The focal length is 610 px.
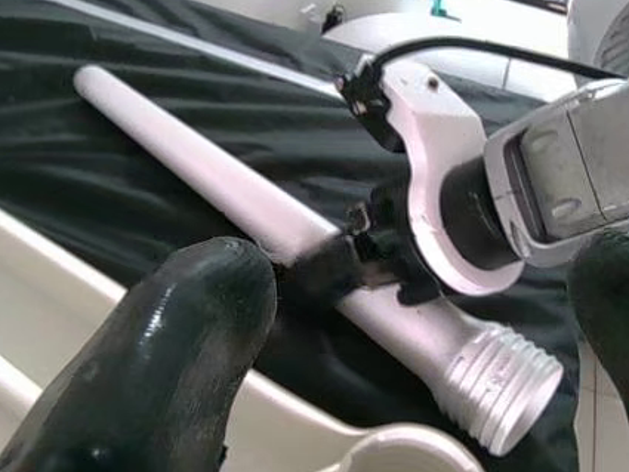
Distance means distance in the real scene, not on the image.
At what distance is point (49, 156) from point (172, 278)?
388 mm

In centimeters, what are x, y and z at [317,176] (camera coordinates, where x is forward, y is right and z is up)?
(45.2, 0.3, 4.4)

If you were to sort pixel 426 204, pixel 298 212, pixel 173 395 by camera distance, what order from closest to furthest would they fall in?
1. pixel 173 395
2. pixel 426 204
3. pixel 298 212

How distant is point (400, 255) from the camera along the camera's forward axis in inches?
10.12

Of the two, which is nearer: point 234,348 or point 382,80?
point 234,348

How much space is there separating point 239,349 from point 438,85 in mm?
192

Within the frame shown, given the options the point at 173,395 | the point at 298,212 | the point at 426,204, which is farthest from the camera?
the point at 298,212

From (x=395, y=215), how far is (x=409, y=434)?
0.087 m

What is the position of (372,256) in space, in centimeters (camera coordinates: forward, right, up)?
(26.8, 2.6, -0.9)

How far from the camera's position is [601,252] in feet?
0.293

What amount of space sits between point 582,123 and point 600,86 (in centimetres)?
1.6

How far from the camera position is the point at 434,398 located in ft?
0.892

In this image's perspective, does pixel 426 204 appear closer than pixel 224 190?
Yes

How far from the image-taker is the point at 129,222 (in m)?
0.379

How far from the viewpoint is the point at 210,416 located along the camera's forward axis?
0.077 m

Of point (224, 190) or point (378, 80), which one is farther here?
point (224, 190)

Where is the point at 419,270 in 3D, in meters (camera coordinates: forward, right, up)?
(0.254, 0.046, -0.015)

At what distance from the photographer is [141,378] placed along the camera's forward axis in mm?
63

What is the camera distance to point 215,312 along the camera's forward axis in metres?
0.079

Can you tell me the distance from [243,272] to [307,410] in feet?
0.555

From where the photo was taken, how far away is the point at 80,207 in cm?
38.6

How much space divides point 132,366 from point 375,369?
0.793ft

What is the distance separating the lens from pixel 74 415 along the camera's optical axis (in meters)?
0.060
